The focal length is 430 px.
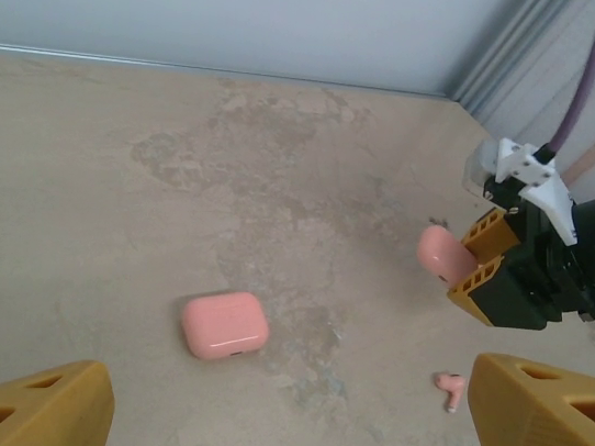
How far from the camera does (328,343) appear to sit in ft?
1.136

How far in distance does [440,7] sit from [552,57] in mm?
219

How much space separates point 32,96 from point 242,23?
330 mm

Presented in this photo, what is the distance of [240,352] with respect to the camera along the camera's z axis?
29.8cm

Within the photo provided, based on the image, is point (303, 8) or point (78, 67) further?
point (303, 8)

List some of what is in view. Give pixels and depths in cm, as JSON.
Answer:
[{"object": "pink case", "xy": [441, 253], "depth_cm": 36.2}]

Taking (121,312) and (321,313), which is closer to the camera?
(121,312)

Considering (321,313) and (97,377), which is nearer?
(97,377)

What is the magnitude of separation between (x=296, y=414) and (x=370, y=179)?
0.312 meters

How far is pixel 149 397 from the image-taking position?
0.263 metres

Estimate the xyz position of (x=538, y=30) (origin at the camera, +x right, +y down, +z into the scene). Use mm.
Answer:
(432, -345, 771)

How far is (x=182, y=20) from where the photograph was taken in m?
0.573

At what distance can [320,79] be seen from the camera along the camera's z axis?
756 mm

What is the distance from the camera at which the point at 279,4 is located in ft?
2.026

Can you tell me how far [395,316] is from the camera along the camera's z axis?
0.396m

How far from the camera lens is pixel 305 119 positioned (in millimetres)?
564

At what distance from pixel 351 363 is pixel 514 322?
0.126 m

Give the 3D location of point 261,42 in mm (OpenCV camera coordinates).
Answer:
(-55, -279, 654)
